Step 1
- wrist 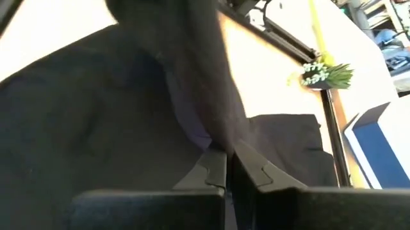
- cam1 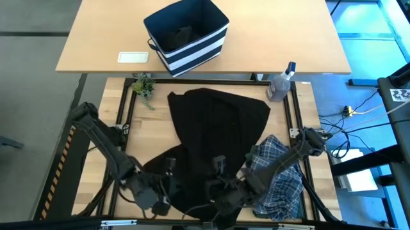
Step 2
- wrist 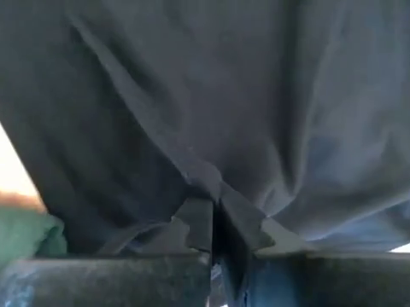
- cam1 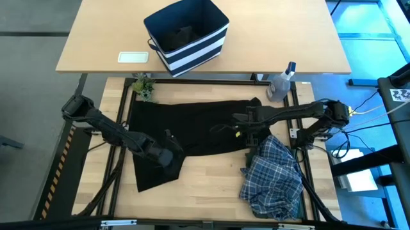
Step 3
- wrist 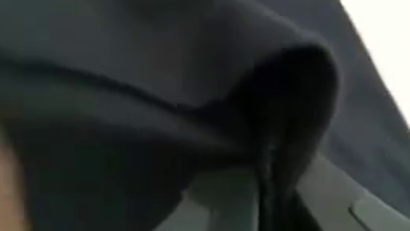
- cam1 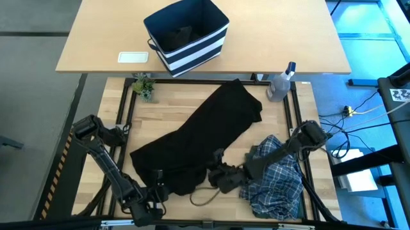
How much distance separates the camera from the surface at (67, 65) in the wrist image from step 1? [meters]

0.266

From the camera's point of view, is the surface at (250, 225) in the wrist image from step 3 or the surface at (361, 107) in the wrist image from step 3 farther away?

surface at (361, 107) in the wrist image from step 3

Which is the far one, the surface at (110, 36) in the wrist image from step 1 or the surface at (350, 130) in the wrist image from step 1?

surface at (350, 130) in the wrist image from step 1

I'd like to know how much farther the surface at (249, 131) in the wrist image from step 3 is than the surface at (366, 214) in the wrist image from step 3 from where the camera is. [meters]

0.031

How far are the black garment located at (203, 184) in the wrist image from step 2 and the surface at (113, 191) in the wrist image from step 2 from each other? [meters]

0.080

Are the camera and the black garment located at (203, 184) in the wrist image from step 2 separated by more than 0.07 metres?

yes

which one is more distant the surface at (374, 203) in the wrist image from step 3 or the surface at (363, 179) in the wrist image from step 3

surface at (363, 179) in the wrist image from step 3

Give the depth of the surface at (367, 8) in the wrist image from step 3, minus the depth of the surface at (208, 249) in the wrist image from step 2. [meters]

0.338

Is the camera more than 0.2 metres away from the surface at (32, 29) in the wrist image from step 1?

yes

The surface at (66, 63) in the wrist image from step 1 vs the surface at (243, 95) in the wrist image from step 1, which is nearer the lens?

surface at (66, 63) in the wrist image from step 1

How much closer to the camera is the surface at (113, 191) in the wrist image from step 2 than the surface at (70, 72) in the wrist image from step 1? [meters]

0.104

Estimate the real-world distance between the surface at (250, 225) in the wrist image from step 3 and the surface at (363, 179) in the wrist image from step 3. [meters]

0.246

